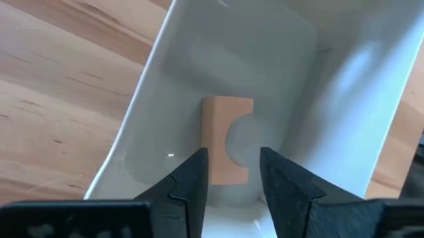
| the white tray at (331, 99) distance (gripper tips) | 10.7 centimetres |
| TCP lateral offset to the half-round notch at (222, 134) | left 0.6 centimetres |
